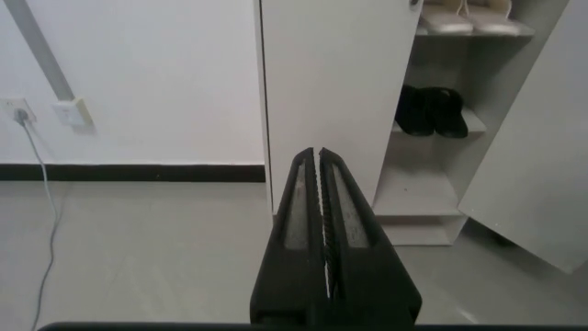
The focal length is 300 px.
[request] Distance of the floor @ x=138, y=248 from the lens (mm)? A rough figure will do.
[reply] about 772 mm
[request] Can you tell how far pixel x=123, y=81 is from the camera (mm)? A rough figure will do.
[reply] about 738 mm
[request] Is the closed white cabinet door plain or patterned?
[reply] Plain, with no pattern
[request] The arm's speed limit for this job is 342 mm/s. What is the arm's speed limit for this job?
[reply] 342 mm/s
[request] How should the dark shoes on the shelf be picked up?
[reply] Grip gently, one shoe at a time
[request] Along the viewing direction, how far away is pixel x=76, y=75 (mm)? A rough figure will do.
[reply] about 730 mm
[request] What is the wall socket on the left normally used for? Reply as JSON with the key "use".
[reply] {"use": "supplying electrical power to plugged-in devices"}
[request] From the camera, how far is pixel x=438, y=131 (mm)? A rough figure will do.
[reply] about 596 mm
